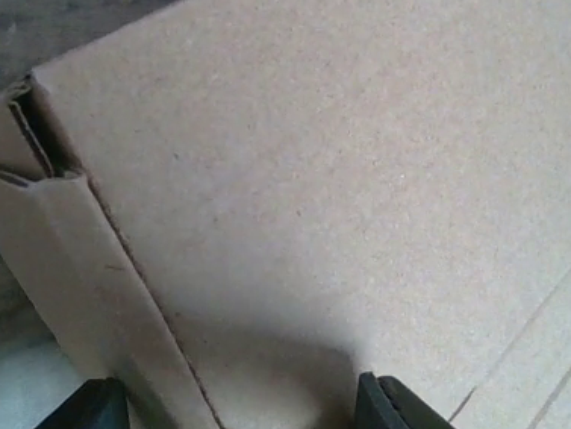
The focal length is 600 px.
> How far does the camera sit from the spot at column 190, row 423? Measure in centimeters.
8.1 centimeters
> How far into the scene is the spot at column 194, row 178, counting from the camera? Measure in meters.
0.076 meters
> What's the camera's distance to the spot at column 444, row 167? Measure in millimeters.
109 millimeters
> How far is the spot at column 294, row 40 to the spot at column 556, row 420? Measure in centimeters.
11.7 centimeters
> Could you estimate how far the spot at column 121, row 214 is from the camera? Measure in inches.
2.7 inches
